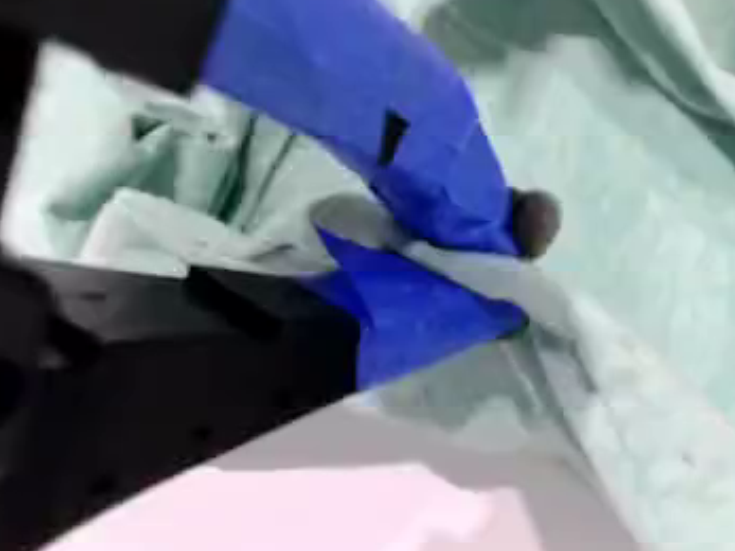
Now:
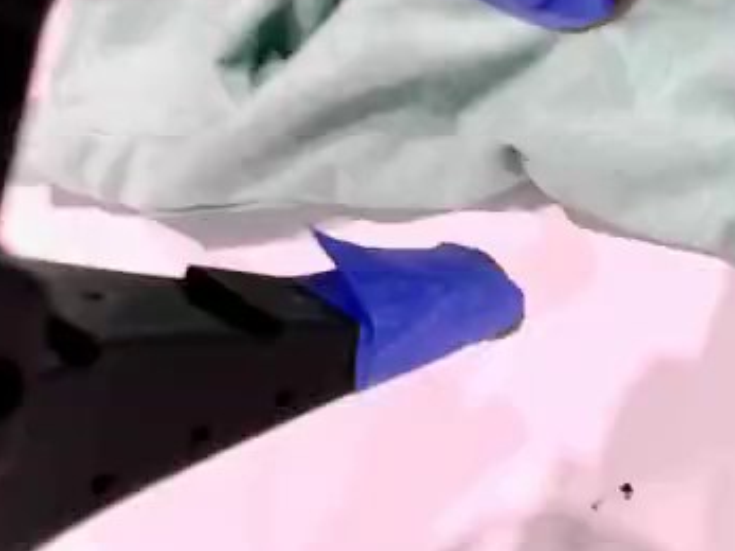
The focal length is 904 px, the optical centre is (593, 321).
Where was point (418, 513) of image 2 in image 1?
out of view
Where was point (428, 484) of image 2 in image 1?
out of view
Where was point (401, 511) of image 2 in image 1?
out of view
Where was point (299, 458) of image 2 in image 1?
out of view
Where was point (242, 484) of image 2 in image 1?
out of view
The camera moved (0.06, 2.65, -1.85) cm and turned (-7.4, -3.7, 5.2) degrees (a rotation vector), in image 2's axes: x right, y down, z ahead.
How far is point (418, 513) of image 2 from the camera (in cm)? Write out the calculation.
Match in image 1: out of view, so can't triangulate
Estimated depth ≈ 19.8 cm
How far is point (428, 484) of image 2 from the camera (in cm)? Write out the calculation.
Match in image 1: out of view, so can't triangulate
Estimated depth ≈ 19.6 cm
